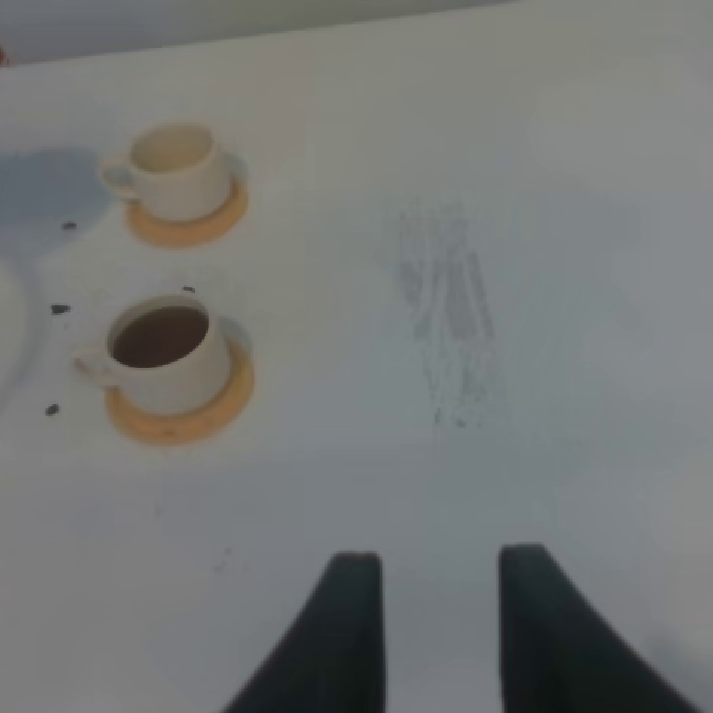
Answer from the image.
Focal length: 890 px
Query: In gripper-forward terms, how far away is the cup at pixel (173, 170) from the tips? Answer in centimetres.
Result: 42.5 centimetres.
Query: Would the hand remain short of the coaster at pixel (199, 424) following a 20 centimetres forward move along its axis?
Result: Yes.
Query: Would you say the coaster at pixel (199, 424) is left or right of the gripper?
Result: Left.
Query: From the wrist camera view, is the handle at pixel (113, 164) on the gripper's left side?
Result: Yes.
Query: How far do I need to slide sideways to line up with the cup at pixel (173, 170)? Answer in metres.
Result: Left: 0.132 metres.
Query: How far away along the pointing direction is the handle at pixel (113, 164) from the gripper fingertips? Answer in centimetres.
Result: 41.6 centimetres.
